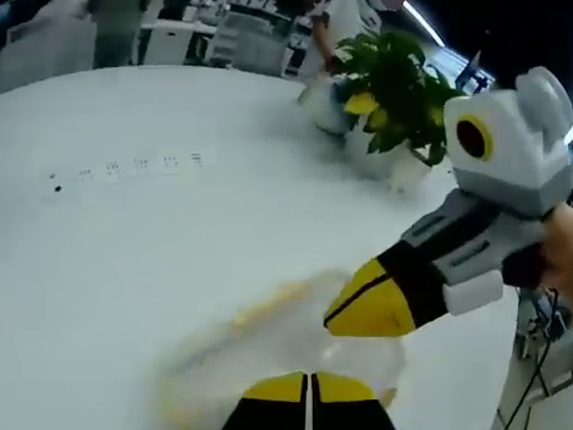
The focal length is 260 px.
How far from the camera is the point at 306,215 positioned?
36.7cm

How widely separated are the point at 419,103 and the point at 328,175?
8.98 inches

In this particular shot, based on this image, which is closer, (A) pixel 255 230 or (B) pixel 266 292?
(B) pixel 266 292

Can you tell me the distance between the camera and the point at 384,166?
51.9cm

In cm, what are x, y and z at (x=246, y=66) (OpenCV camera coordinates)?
(-39.4, -138.1, 208.6)

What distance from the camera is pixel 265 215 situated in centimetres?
33.4

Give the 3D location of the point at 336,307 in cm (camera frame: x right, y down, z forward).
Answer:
(2.7, 5.0, 13.2)

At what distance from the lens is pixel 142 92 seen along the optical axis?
1.607 ft

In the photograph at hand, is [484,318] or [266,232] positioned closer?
[266,232]

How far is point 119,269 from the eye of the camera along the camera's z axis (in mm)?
204

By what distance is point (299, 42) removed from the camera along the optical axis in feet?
11.827

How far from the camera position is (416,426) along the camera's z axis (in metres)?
0.180

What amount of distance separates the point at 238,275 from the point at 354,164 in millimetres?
419

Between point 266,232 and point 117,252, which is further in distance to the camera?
point 266,232

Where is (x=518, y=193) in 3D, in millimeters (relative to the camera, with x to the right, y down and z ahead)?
(107, -15, 84)

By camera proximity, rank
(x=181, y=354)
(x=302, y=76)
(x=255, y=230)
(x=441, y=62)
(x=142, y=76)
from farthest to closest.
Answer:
(x=441, y=62)
(x=302, y=76)
(x=142, y=76)
(x=255, y=230)
(x=181, y=354)

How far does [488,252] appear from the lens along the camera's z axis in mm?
92

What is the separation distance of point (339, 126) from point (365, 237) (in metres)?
0.364

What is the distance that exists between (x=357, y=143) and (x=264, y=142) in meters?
0.212

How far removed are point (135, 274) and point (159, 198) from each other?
0.108 meters

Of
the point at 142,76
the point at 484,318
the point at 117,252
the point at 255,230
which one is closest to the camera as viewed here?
the point at 117,252

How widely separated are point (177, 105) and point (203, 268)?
15.94 inches

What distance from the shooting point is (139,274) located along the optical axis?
21.1cm
